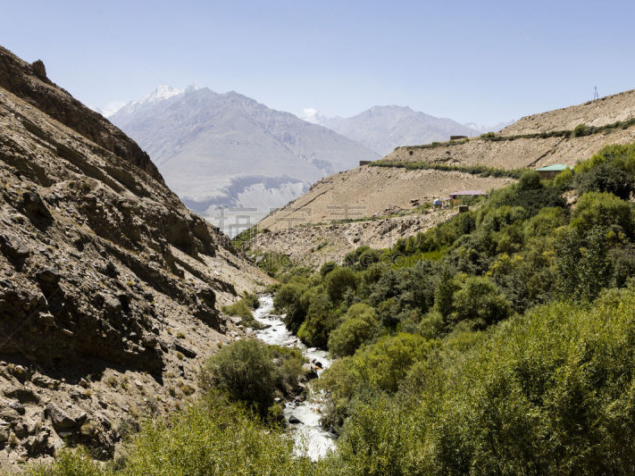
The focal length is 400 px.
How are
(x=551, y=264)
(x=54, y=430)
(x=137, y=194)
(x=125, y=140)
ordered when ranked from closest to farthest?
(x=54, y=430) < (x=551, y=264) < (x=137, y=194) < (x=125, y=140)

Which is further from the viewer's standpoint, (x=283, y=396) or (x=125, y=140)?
(x=125, y=140)

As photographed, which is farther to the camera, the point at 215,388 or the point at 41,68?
the point at 41,68

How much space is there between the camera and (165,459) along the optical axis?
13.5 meters

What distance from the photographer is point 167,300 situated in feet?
117

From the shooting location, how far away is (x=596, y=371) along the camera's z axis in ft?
59.6

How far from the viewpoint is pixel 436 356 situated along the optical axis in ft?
92.4

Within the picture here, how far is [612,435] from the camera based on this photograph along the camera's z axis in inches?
627

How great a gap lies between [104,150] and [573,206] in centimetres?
5715

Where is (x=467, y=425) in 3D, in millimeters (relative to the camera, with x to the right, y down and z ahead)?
(6165, 7707, 16523)

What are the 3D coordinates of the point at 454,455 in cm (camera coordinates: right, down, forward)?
(556, 887, 1637)

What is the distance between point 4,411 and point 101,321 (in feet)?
27.7

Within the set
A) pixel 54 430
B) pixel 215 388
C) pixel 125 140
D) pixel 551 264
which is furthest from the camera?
pixel 125 140

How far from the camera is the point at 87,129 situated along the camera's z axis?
59.9 m

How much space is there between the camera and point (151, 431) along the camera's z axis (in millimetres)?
16038

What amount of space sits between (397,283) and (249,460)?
1396 inches

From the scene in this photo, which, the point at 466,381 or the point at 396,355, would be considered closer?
the point at 466,381

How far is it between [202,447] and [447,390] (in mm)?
11913

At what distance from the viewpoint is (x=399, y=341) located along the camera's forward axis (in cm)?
3099

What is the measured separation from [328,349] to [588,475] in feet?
102

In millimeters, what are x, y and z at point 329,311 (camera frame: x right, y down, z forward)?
(1443, 9082, 49872)

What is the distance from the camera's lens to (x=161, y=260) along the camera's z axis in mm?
41331

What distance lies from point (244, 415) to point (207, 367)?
18.3ft
